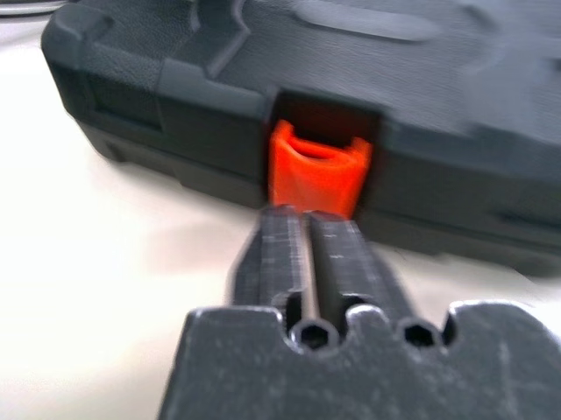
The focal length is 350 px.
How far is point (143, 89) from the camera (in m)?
0.11
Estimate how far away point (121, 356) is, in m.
0.12
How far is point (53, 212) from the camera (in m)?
0.15
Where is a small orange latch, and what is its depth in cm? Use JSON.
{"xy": [312, 175], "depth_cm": 10.4}
